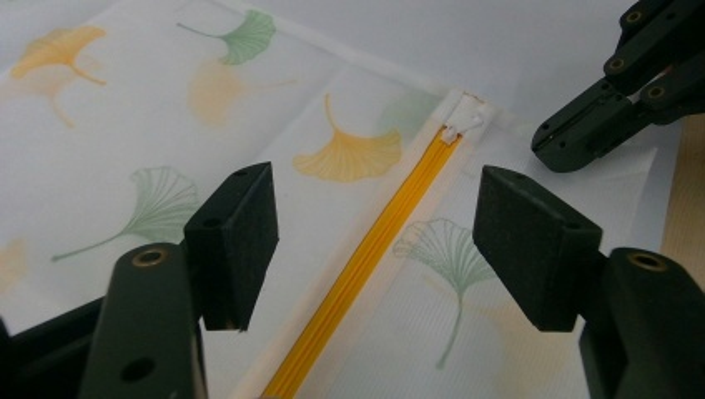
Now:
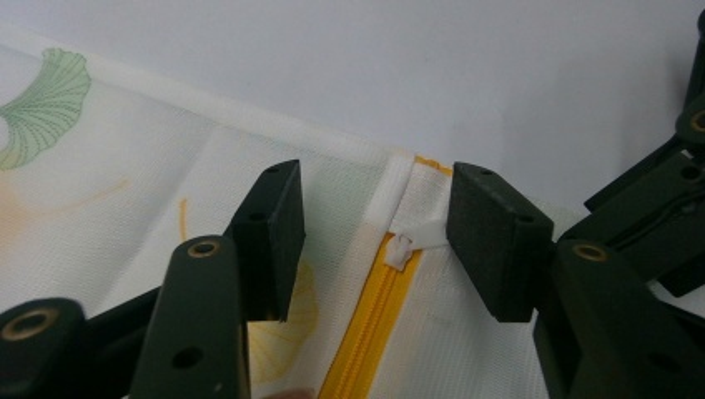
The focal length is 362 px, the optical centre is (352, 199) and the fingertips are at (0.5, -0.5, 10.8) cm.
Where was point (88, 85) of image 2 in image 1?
[273, 31]
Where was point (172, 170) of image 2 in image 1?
[321, 80]
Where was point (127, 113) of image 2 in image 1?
[295, 49]
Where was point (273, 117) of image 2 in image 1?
[380, 64]
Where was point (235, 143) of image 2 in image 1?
[357, 73]
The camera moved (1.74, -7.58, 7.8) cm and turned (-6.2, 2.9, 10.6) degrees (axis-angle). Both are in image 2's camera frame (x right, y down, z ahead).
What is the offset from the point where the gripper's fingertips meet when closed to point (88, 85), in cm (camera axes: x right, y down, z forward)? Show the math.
Same point in image 1: (273, 31)
Lens distortion: small
With the camera's turn undone = (273, 31) rotated by (6.2, -2.9, -10.6) degrees = (213, -1)
Parallax in x = 213 - 88 = 125 px
Pixels from centre = 213 - 352 = -139 px
Depth = (focal length · move right - pixels from centre · move ahead) / parallax = (362 · 1.74 - (-139) · 7.8) / 125 = (629.88 - (-1084.2)) / 125 = 1714.08 / 125 = 13.7 cm
Right of the camera = (x - centre x) · depth / focal length = (88 - 352) · 13.7 / 362 = -10.0 cm
Down from the camera = (y - centre y) · depth / focal length = (85 - 199) · 13.7 / 362 = -4.3 cm
From the fingertips = (right, down, depth) - fingertips = (-10.0, -4.3, 13.7) - (0.5, -0.5, 10.8) = (-10.5, -3.8, 2.9) cm
Is that point where the fingertips would close? no
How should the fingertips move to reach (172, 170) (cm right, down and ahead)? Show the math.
Same point in image 1: (321, 80)
Lens distortion: small
With the camera's turn undone = (321, 80) rotated by (6.2, -2.9, -10.6) degrees = (275, 44)
Parallax in y = 44 - 170 = -126 px
Pixels from centre = 44 - 199 = -155 px
Depth = (focal length · move down - pixels from centre · move ahead) / parallax = (362 · (-7.58) - (-155) · 7.8) / (-126) = (-2743.96 - (-1209)) / (-126) = -1534.96 / (-126) = 12.2 cm
Right of the camera = (x - centre x) · depth / focal length = (172 - 352) · 12.2 / 362 = -6.1 cm
Down from the camera = (y - centre y) · depth / focal length = (170 - 199) · 12.2 / 362 = -1.0 cm
From the fingertips = (right, down, depth) - fingertips = (-6.1, -1.0, 12.2) - (0.5, -0.5, 10.8) = (-6.6, -0.5, 1.4) cm
Is that point where the fingertips would close? no
